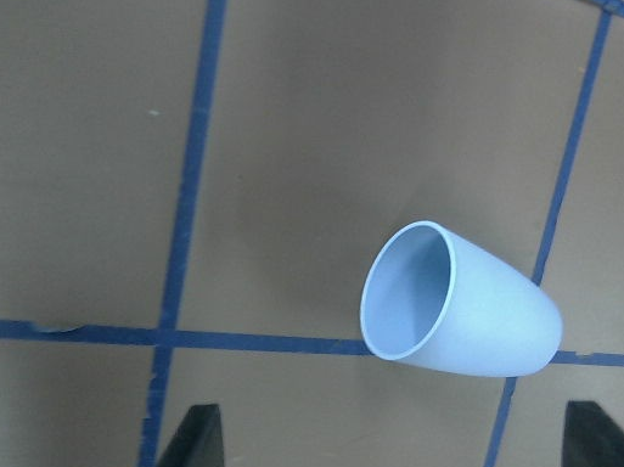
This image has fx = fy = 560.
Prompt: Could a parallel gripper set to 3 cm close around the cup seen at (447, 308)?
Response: No

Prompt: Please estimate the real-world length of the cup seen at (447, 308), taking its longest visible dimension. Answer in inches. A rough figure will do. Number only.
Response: 4

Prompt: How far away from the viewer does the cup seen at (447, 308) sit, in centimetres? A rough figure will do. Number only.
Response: 27

